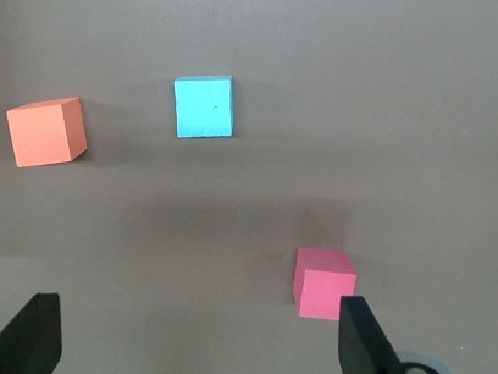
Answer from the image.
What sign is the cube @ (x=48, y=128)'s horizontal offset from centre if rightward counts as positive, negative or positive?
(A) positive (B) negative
(B)
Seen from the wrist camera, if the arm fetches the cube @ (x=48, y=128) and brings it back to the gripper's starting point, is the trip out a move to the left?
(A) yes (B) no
(A)
